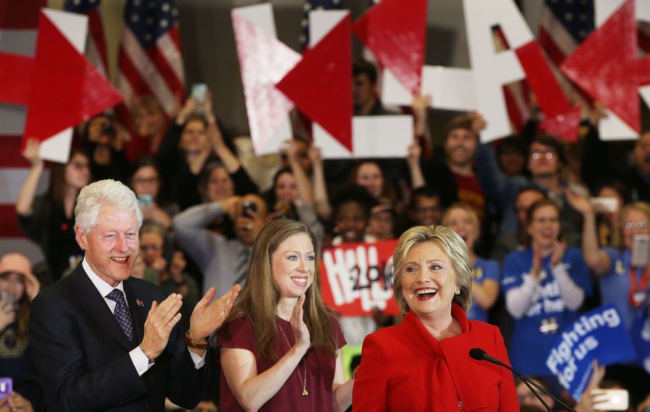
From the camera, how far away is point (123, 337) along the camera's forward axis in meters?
6.33

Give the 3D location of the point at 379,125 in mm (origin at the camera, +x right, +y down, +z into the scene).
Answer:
(331, -490, 14379)

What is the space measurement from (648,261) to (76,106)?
3.65m

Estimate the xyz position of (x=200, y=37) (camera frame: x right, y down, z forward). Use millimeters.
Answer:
(-967, -1309, 18395)

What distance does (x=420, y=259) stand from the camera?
6.12 metres

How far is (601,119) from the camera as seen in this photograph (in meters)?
15.3

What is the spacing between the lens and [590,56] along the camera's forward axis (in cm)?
1515

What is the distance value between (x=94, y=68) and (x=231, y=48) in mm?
4238

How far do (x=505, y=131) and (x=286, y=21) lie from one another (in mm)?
3918

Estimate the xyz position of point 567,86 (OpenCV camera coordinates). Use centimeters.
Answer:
(170, -84, 1654)

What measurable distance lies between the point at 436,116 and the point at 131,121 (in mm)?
3252

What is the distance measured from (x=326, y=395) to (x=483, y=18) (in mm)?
9017

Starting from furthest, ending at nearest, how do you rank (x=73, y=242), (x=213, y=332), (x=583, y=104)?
1. (x=583, y=104)
2. (x=73, y=242)
3. (x=213, y=332)

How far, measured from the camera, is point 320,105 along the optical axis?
14.2 m

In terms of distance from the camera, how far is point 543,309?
12267mm

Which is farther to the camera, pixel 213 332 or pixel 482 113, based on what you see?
pixel 482 113

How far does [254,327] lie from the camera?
6.77m

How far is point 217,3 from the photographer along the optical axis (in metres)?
18.4

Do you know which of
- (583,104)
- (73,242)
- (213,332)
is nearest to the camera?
(213,332)

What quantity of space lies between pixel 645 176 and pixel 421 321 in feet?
29.4

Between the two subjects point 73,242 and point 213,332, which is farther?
point 73,242

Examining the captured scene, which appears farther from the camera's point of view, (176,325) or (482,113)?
(482,113)

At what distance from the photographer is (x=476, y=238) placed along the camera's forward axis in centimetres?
1266
